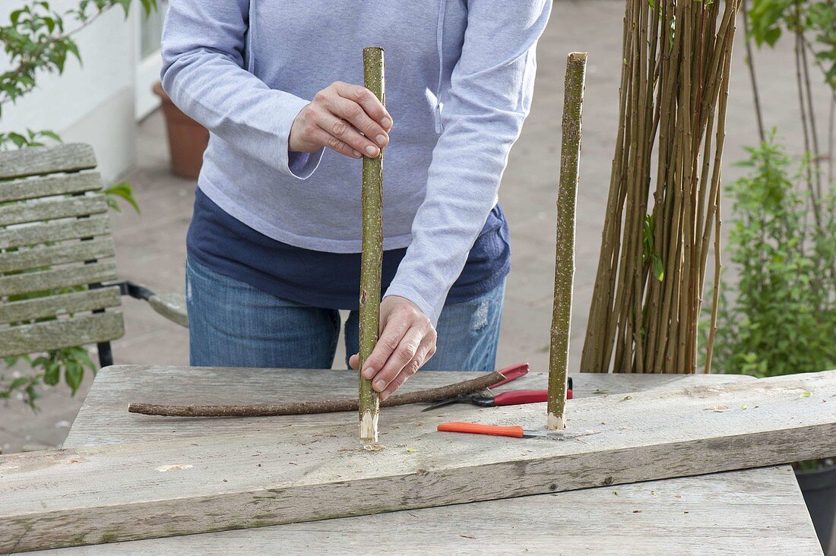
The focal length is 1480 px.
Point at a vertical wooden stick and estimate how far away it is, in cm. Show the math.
Position in the image: (369, 254)
Edge pixels: (366, 441), (373, 47)
Span in the image = sqrt((373 - 366)^2 + (441 - 47)^2) = 394 px
Real span ≈ 43.3 cm
Depth = focal length * real span / span in the image = 1480 * 43.3 / 394 = 162.6 cm
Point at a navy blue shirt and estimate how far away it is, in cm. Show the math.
Position in the image: (324, 266)
Edge pixels: (188, 251), (507, 271)
Span in the image = sqrt((507 - 188)^2 + (271 - 251)^2) = 320 px
Real span ≈ 40.0 cm
Depth = focal length * real span / span in the image = 1480 * 40.0 / 320 = 185.0 cm
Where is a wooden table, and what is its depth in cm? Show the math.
Position in the image: (471, 524)
Edge pixels: (74, 424), (811, 530)
Span in the image = sqrt((811 - 74)^2 + (530 - 424)^2) = 745 px
Real span ≈ 79.6 cm
Depth = focal length * real span / span in the image = 1480 * 79.6 / 745 = 158.1 cm
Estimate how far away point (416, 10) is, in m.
1.726
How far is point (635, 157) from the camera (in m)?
1.832
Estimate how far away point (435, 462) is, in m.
1.590
